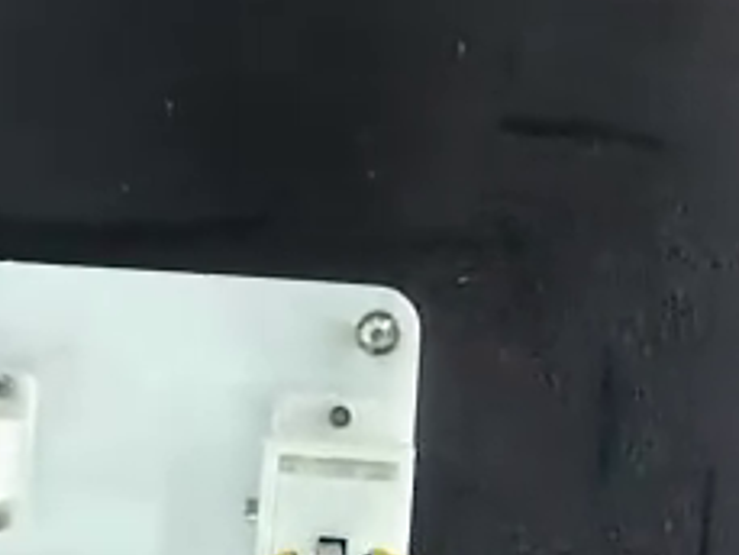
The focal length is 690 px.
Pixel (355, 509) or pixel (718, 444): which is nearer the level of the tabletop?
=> Pixel (718, 444)
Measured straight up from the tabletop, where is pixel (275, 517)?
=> 2.9 centimetres
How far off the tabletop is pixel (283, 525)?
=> 2.9 centimetres
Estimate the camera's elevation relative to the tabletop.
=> 15.9 centimetres
